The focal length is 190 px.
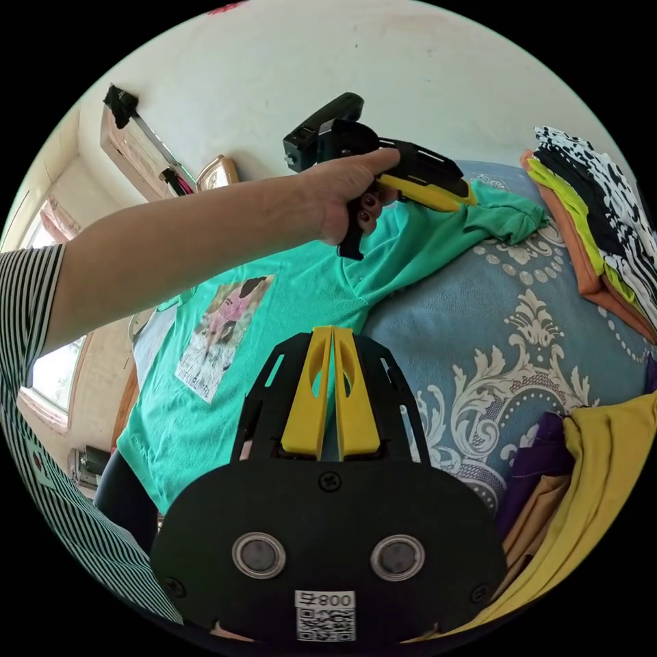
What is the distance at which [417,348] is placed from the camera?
27.4cm

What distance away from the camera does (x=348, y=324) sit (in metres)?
0.324

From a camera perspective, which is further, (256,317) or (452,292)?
(256,317)

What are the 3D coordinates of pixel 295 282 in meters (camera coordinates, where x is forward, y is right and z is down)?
(0.473, -0.094, -0.133)

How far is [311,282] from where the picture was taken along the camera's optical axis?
445 millimetres

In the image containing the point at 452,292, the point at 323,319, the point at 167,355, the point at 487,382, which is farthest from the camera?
the point at 167,355

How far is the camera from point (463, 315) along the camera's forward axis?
0.861 ft

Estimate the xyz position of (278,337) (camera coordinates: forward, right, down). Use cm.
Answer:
(40.0, -11.5, 0.3)

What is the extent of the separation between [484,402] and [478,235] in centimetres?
32.9

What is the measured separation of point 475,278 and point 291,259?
1.571ft

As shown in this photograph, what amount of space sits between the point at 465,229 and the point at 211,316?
2.622ft

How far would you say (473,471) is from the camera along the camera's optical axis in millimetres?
160

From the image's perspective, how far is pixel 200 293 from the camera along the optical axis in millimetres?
771

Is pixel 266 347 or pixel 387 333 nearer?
pixel 387 333

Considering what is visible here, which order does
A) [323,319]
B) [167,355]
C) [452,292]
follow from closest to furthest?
[452,292]
[323,319]
[167,355]

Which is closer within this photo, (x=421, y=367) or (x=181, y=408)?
(x=421, y=367)

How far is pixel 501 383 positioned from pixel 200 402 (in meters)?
0.618

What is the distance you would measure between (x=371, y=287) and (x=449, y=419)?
25.3 cm

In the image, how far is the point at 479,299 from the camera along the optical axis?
261mm

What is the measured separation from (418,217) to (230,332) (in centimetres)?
54.8

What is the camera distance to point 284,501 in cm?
4.0

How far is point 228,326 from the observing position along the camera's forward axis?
1.708ft

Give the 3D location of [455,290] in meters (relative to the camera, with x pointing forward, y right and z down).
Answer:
(0.288, 0.213, -0.078)
